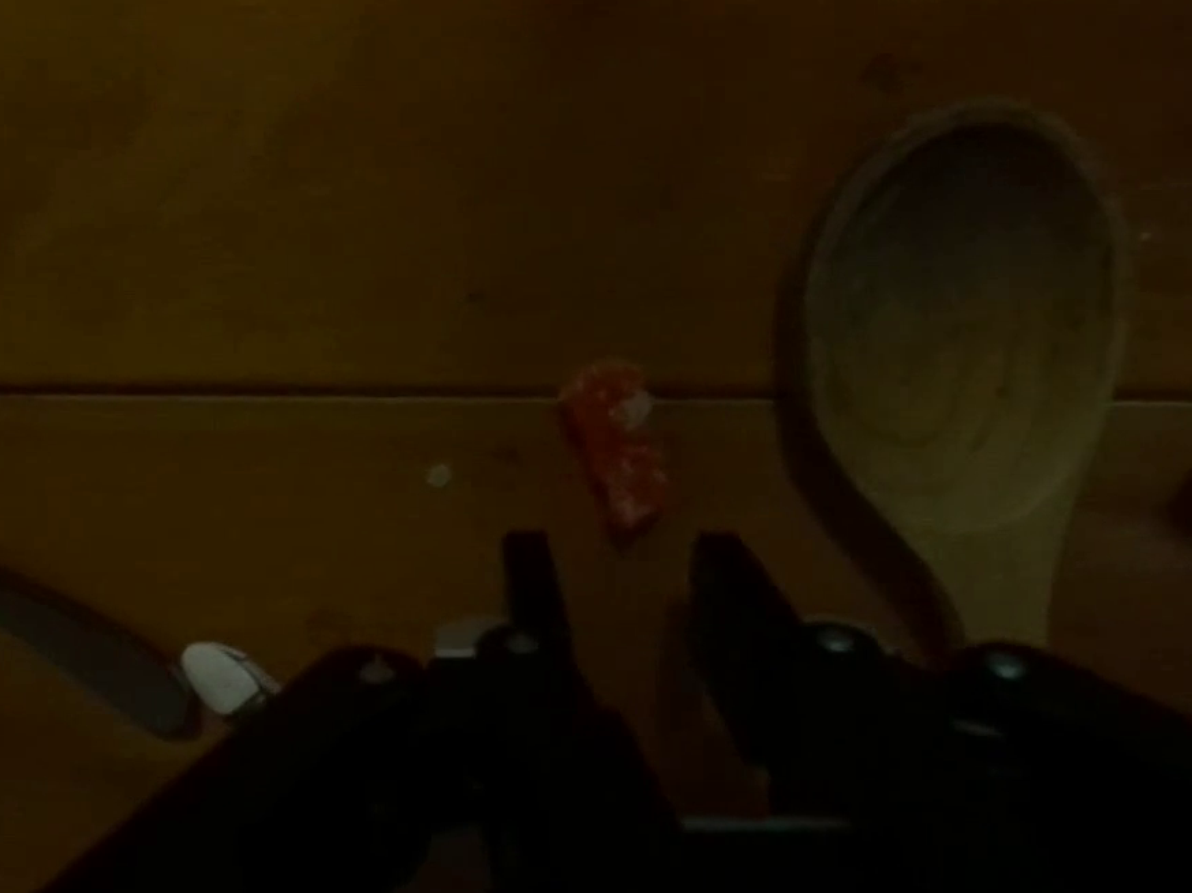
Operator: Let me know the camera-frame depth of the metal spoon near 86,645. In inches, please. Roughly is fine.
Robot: The depth is 7in.
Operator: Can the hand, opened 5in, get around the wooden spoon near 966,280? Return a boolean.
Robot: true
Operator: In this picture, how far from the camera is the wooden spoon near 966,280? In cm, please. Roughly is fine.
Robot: The wooden spoon near 966,280 sits about 17cm away.
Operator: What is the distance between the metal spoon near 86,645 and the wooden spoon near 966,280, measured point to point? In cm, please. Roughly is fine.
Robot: The distance is about 17cm.
